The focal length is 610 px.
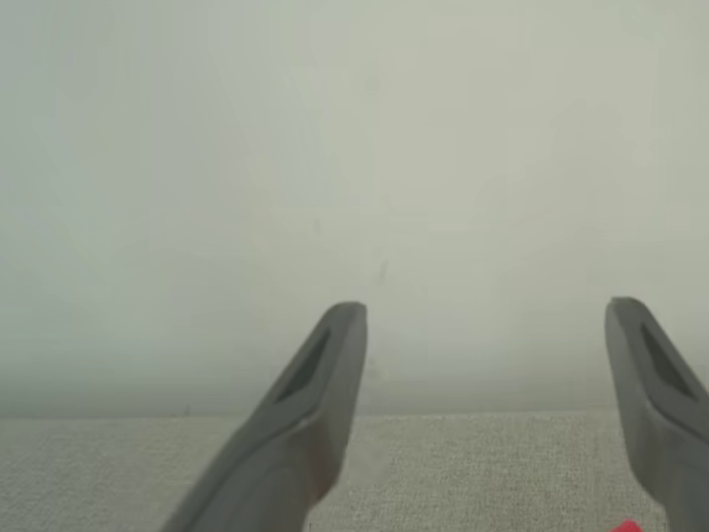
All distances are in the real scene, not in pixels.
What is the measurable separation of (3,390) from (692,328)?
569 mm

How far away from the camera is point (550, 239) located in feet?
1.195

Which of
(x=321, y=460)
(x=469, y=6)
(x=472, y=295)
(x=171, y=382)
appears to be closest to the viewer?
(x=321, y=460)

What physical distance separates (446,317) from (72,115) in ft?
0.854

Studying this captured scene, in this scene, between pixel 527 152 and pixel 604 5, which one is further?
pixel 527 152

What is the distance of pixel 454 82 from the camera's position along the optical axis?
33.4cm

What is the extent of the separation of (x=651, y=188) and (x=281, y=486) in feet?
1.034

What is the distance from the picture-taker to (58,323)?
52.7cm

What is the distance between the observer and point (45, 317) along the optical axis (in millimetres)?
528

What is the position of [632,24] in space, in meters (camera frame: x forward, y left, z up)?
(0.289, -0.138, 0.123)

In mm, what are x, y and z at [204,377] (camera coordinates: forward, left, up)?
(516, 116, -89)

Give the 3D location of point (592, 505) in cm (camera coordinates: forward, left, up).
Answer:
(23.3, -9.6, -10.0)

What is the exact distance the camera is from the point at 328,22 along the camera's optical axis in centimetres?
34.0

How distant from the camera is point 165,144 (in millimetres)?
411

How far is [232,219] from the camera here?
42.7 centimetres

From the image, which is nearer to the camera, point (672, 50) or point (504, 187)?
point (672, 50)

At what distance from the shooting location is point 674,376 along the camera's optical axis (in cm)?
8.2

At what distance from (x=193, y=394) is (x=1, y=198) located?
7.50 inches

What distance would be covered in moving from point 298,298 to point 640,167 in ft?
0.812

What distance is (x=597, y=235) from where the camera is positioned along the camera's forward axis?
13.88 inches

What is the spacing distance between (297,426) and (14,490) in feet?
1.134

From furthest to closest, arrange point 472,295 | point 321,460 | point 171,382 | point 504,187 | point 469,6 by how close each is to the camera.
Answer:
point 171,382
point 472,295
point 504,187
point 469,6
point 321,460

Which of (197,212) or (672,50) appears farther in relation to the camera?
(197,212)
